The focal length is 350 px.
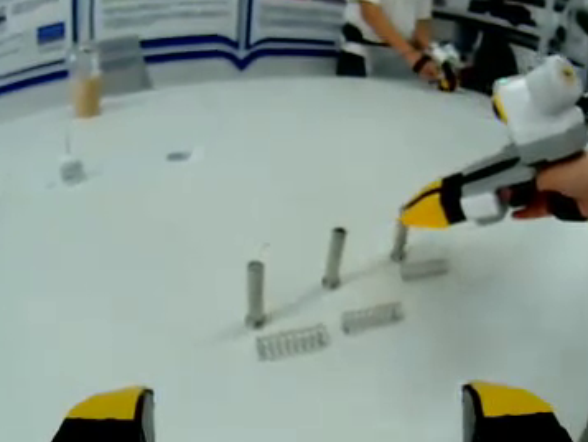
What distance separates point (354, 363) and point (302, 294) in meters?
0.081

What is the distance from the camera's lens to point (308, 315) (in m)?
0.277

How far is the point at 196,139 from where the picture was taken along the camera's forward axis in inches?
23.36

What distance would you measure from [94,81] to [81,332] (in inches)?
26.81

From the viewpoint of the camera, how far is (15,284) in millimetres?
262

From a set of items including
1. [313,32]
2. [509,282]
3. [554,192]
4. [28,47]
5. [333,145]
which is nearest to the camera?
[554,192]

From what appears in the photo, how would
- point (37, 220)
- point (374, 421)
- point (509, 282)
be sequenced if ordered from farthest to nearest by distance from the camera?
point (37, 220) > point (509, 282) > point (374, 421)

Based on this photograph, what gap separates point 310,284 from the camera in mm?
309

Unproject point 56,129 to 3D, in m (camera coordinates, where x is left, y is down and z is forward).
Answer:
(0.542, -0.210, 0.645)

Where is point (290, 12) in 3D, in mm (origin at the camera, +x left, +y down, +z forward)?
(32, -1462, 2142)

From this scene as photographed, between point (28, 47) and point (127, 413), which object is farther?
point (28, 47)

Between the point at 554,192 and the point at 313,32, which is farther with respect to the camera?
the point at 313,32

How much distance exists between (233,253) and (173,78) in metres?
2.032

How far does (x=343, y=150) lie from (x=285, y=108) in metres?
0.282

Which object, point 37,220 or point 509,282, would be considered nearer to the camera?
point 509,282

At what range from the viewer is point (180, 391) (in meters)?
0.208

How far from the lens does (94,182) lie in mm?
443

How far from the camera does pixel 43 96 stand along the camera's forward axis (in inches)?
62.29

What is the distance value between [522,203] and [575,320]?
0.567ft

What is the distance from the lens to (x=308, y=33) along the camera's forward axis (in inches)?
90.77

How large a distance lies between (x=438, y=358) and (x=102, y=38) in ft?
7.172

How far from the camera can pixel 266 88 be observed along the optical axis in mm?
1004

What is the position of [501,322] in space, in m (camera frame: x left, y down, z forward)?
(-0.192, 0.094, 0.273)
